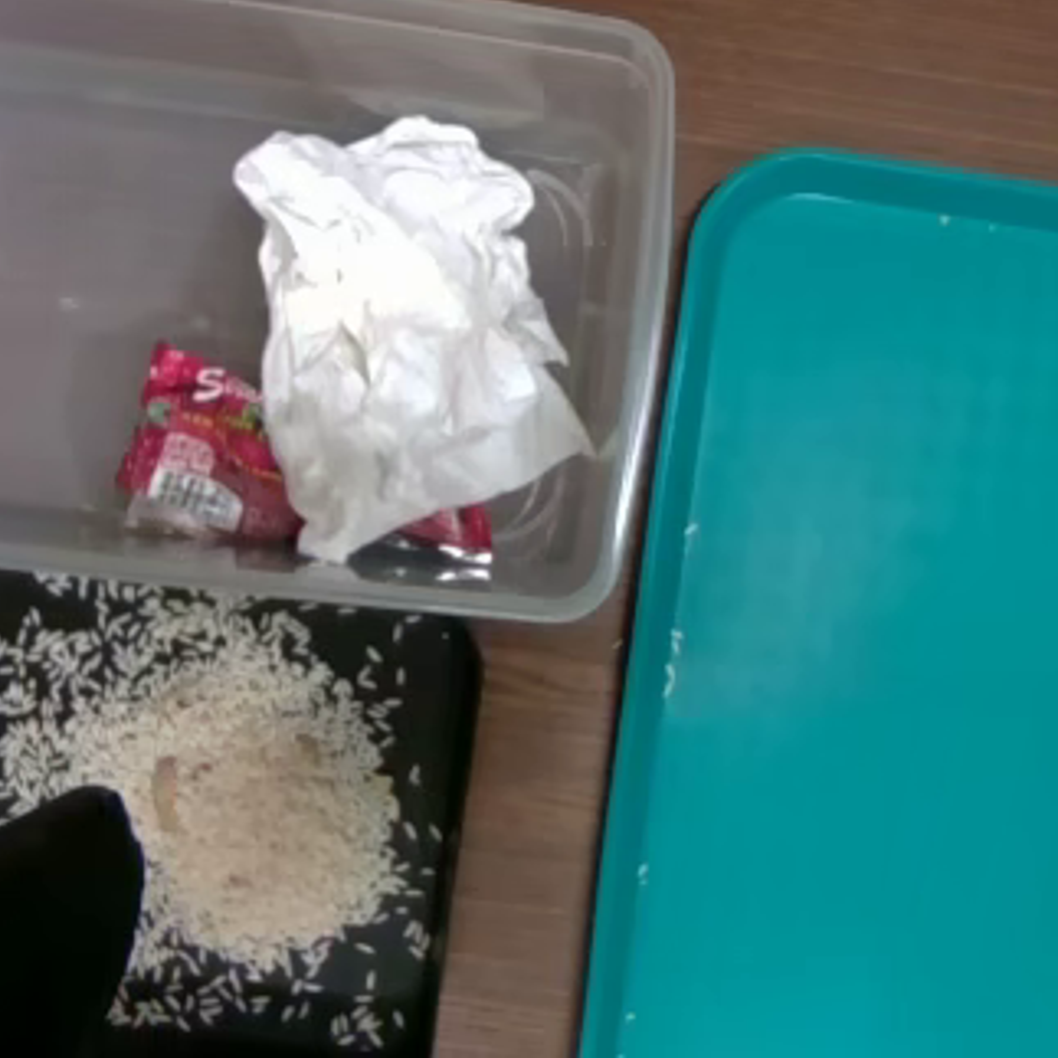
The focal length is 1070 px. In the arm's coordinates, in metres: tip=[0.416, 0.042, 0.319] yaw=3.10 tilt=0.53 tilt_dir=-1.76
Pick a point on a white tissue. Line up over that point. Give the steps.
White tissue: pixel (420, 417)
Where the gripper would land: (576, 614)
Error right in the picture: about -0.056 m
Error up in the picture: about 0.072 m
Picture right, in the arm's axes = (cos(yaw), sin(yaw)) = (cos(3.10), sin(3.10)) = (-0.999, 0.042)
Picture up, in the arm's axes = (-sin(yaw), cos(yaw)) = (-0.042, -0.999)
Move = error right * picture right + error up * picture up = -0.056 * (-0.999, 0.042) + 0.072 * (-0.042, -0.999) = (0.053, -0.074) m
New position = tip + move = (0.416, 0.042) + (0.053, -0.074) = (0.469, -0.032) m
Length of the move = sqrt(0.053^2 + (-0.074)^2) = 0.091 m
Lined up before moving (within 0.02 m)? 0.091 >= 0.02, so no
